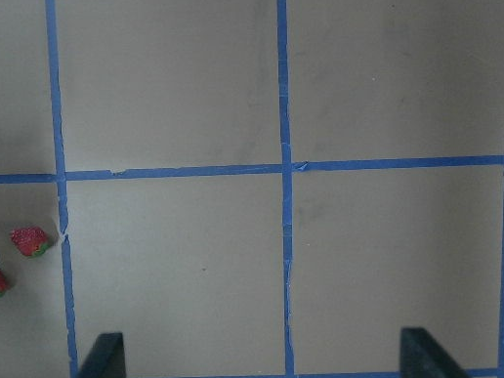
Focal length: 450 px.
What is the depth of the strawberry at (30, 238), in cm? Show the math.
Physical span ≈ 3.0 cm
Edges: (30, 227), (30, 256)
Apparent span = 256 - 227 = 29 px
Distance = focal length * physical span / apparent span = 450 * 3.0 / 29 = 46.6 cm
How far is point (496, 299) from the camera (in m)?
0.495
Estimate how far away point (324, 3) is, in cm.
46.6
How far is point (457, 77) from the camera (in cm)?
47.1
